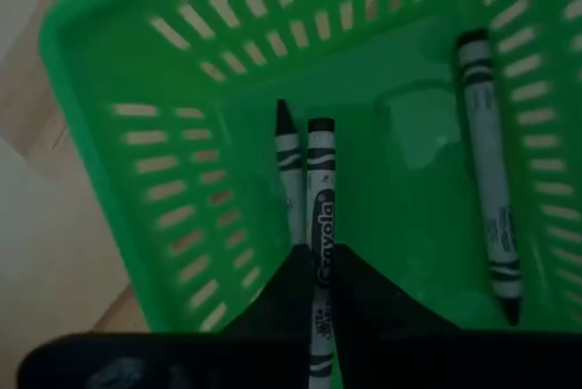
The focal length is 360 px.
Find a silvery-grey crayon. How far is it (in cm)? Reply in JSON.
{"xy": [474, 44], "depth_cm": 10.0}
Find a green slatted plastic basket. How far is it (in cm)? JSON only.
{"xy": [173, 71], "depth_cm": 9.8}
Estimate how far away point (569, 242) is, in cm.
10.1
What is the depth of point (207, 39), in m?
0.090
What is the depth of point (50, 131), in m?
0.136
